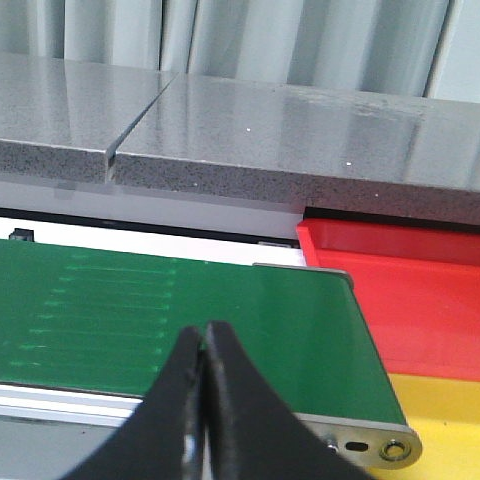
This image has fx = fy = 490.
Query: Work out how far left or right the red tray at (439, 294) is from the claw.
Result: right 0.240 m
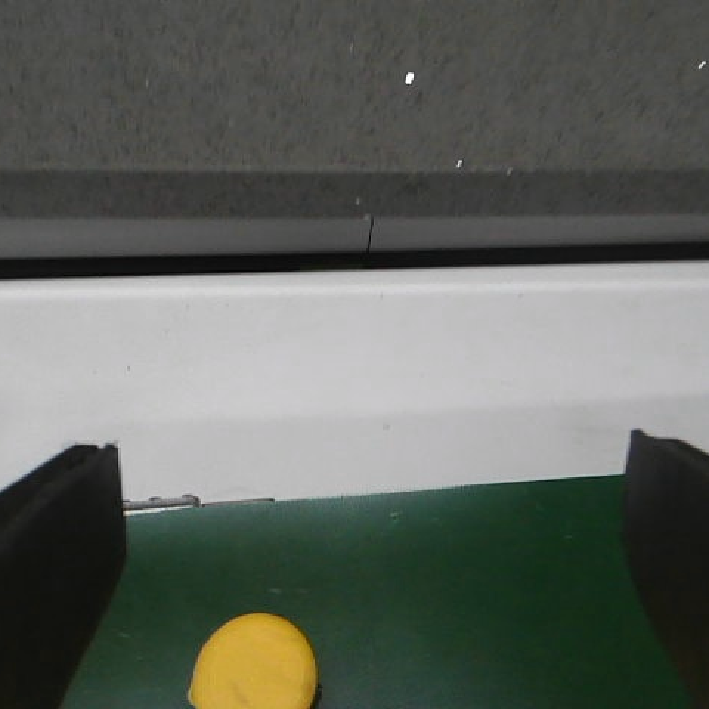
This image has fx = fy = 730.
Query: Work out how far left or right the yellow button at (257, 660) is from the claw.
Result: left 0.039 m
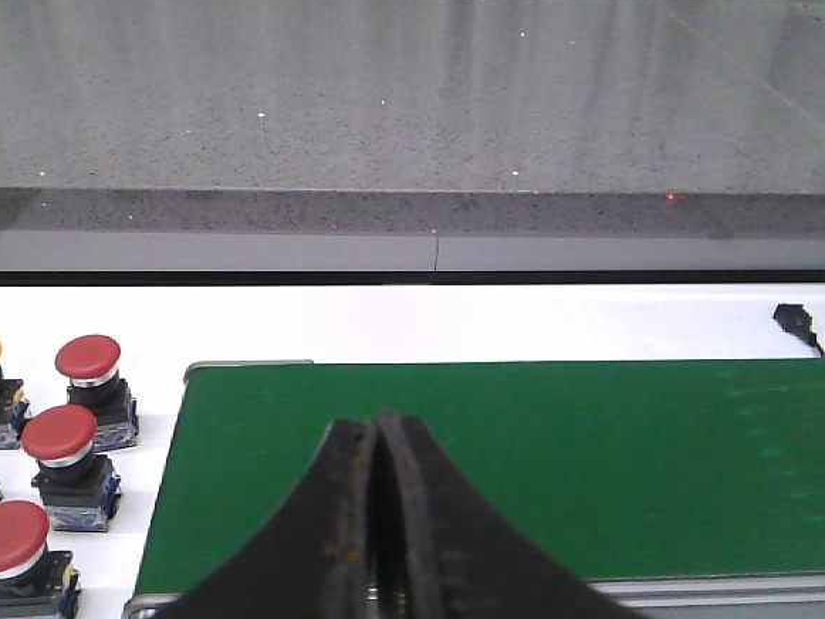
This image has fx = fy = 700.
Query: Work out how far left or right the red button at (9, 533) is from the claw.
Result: left 0.168 m
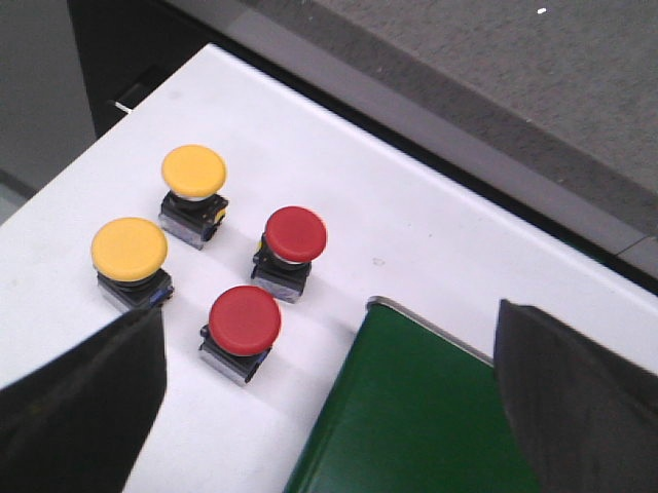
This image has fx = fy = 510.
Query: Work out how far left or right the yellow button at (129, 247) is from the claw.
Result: left 0.104 m
